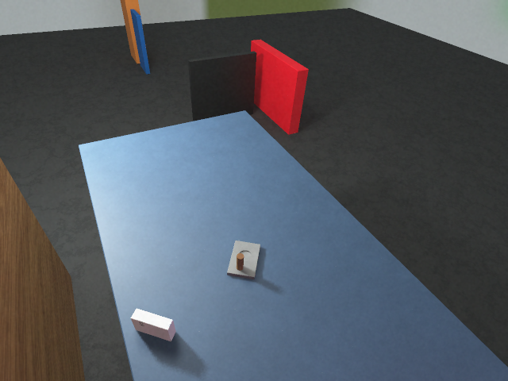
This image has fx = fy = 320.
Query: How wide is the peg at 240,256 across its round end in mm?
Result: 16 mm.
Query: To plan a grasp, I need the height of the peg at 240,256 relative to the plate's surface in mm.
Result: 44 mm.
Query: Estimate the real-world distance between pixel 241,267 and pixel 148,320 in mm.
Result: 223 mm.
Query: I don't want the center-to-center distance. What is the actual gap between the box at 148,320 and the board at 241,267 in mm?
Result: 160 mm.
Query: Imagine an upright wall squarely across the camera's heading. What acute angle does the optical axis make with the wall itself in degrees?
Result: 48°.
